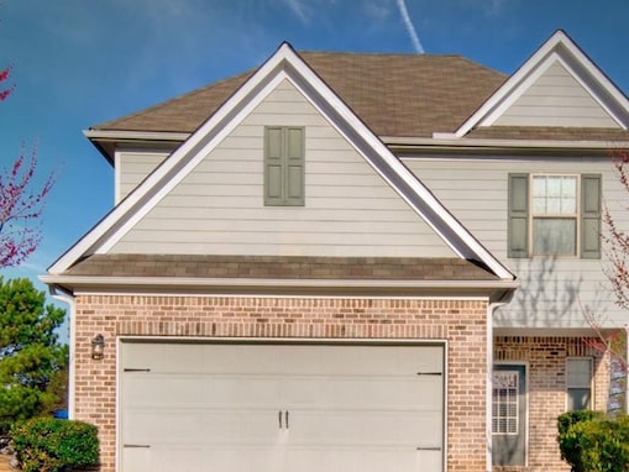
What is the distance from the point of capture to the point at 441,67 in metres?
17.9

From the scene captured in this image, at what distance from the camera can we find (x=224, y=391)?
11276mm

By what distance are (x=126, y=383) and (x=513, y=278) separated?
6092 mm

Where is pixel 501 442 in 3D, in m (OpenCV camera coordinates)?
(3.75, 4.16, 14.61)

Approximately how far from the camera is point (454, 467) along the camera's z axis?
10.9 m

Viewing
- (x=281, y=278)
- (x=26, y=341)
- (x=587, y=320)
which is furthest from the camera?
(x=26, y=341)

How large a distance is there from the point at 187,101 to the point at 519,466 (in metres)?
10.2

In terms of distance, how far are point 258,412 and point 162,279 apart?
2.49 m

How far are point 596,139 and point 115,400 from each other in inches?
382

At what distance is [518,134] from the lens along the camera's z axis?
13821mm

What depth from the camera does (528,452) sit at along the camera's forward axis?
1452cm

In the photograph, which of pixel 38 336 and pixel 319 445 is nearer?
pixel 319 445

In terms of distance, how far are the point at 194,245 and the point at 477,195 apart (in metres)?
5.51

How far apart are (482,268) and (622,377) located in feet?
16.3

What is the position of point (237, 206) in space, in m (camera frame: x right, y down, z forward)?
(-1.21, -0.46, 11.62)

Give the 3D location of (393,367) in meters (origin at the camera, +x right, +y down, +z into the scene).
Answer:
(1.23, 2.04, 11.30)

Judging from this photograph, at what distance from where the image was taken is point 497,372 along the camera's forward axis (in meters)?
14.8

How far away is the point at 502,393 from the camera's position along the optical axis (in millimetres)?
14692

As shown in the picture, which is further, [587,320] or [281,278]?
[587,320]

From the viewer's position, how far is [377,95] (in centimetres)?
1625

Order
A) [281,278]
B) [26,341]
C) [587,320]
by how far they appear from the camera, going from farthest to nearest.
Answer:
1. [26,341]
2. [587,320]
3. [281,278]

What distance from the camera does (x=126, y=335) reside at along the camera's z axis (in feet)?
36.7

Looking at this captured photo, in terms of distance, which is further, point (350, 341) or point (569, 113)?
point (569, 113)
